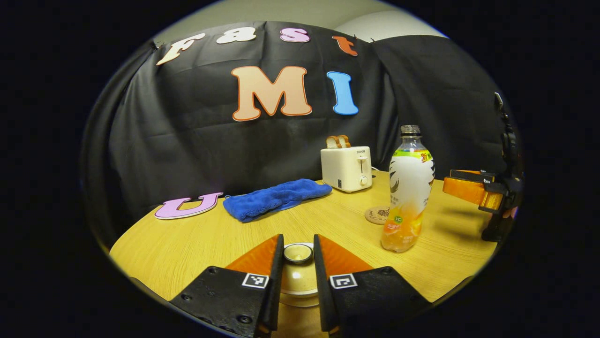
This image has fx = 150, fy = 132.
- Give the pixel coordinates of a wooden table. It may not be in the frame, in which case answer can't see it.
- column 188, row 244
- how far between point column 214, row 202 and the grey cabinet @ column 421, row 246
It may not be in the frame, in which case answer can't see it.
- can't see it
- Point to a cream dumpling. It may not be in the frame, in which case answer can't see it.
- can't see it
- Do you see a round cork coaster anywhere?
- Yes.
